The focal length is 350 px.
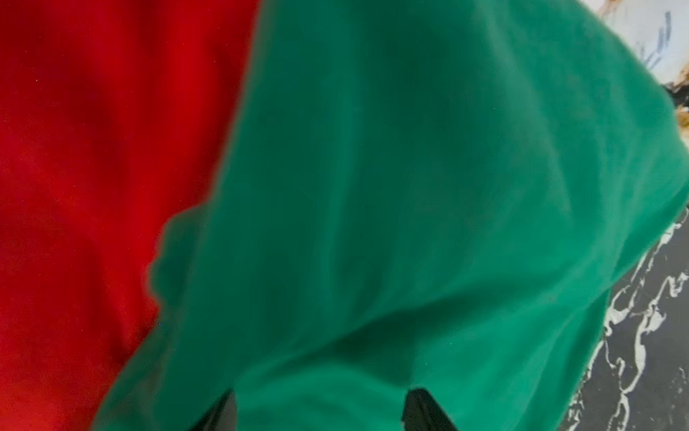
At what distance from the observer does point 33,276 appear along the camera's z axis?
0.077 metres

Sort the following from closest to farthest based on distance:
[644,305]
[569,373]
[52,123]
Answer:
[52,123] < [569,373] < [644,305]

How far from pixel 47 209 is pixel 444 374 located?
121 millimetres

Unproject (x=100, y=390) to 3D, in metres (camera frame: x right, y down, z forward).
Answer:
(-0.066, 0.044, 0.090)

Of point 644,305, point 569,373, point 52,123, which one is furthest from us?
point 644,305

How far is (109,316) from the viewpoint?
0.282ft

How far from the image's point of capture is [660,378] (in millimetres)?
267

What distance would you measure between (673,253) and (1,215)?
363 millimetres

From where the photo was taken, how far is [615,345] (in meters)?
0.244

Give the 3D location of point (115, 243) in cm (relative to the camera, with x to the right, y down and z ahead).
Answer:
(-5.7, 0.6, 8.3)

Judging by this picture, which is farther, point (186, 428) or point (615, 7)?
point (615, 7)

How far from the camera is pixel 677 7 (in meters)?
0.188

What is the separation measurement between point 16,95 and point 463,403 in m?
0.151

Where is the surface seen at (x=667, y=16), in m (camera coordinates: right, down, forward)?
(0.169, -0.098, 0.192)

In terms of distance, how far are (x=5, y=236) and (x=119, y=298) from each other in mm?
27

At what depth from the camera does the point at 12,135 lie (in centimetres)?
6.5

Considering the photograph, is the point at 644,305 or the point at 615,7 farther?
the point at 644,305

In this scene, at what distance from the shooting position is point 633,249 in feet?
0.515

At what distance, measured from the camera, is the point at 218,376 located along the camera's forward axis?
86mm

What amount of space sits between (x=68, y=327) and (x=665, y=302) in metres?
0.348

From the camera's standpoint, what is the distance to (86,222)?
0.079 metres

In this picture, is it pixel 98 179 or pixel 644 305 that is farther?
pixel 644 305

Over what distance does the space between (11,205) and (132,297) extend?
32 mm
